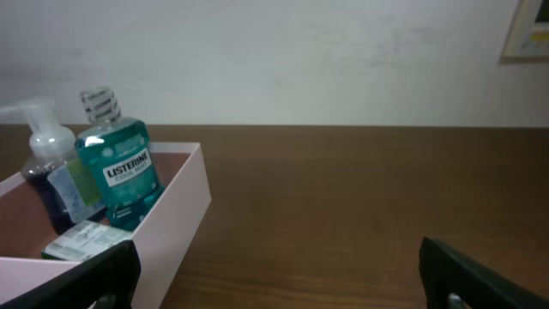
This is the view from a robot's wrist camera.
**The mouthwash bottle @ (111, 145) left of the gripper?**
Yes.

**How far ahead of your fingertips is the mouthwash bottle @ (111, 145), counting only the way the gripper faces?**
207 mm.

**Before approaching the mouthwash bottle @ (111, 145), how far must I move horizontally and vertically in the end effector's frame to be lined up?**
Left: 177 mm, then down: 47 mm.

